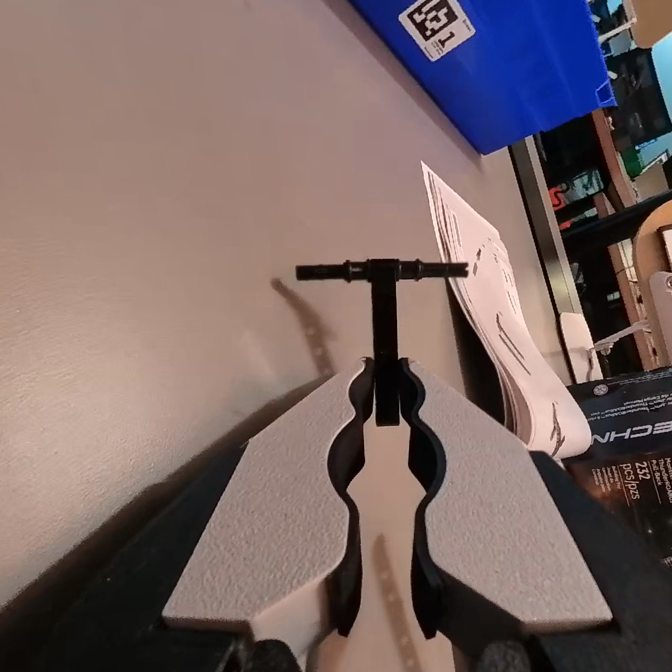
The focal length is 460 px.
The Euclidean distance from the surface at (614, 292) to the surface at (55, 230) measures 179.1 cm.
Comparing how far the surface at (179, 313) and the surface at (614, 292) are from the camera, the nearer is the surface at (179, 313).
Between the surface at (431, 190) and the surface at (31, 370), the one that lies farther from the camera is the surface at (431, 190).
The 3D distance between the surface at (572, 75) and the surface at (179, 313) comes to 32.7 cm.
Along the camera's viewing axis, the surface at (55, 230) is 11.1 cm out.
Of the surface at (36, 502) and the surface at (572, 75), the one farther from the camera is the surface at (572, 75).
Measured point to point, the surface at (36, 502) and the surface at (31, 370) are 2.6 cm apart.
